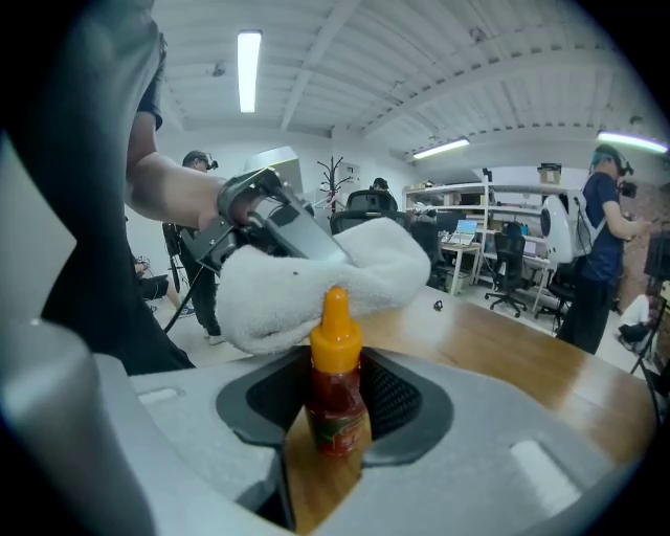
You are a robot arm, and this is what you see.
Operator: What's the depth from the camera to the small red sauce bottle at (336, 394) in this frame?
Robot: About 8.4 cm.
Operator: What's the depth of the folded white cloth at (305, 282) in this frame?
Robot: About 7.8 cm.
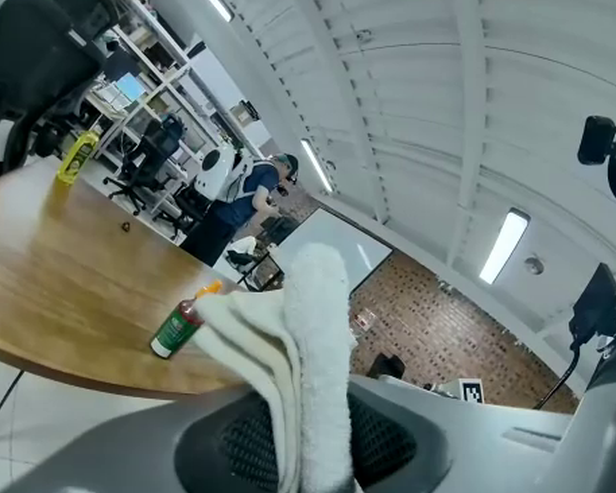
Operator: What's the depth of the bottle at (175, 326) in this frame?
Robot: About 29.6 cm.
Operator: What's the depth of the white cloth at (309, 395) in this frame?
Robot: About 7.0 cm.
